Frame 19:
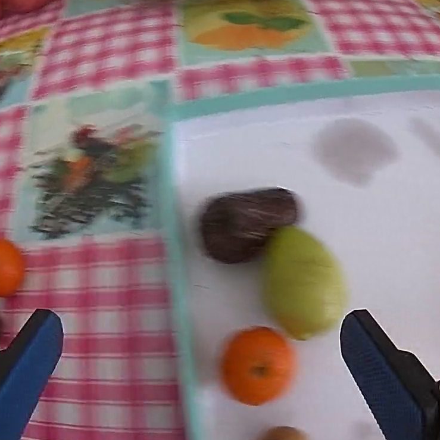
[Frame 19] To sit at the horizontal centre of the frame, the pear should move left.
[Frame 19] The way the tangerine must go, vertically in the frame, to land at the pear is up.
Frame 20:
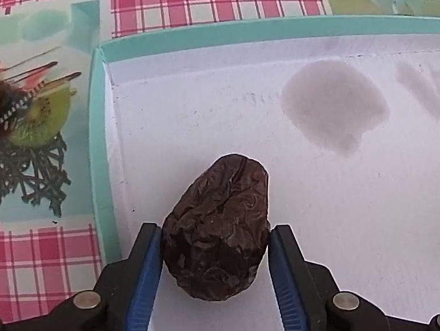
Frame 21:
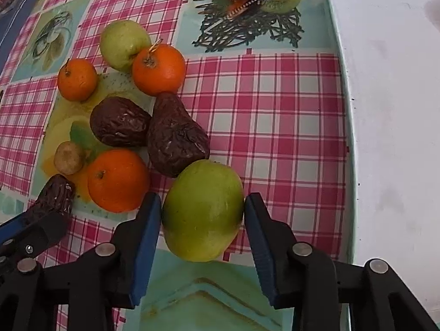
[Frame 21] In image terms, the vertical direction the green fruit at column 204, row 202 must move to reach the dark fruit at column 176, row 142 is up.
